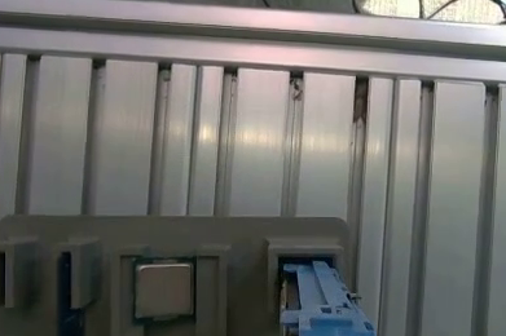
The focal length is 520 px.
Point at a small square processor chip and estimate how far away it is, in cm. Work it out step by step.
Location: (162, 288)
Endpoints: (164, 260), (164, 319)
Span in the image = 319 - 260 = 59 px
Actual span ≈ 3.4 cm
Depth = focal length * actual span / span in the image = 520 * 3.4 / 59 = 30.0 cm
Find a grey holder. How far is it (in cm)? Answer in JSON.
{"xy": [47, 237], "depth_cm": 29.6}
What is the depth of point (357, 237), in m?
0.311
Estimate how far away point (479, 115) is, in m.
0.313
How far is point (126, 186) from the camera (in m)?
0.307
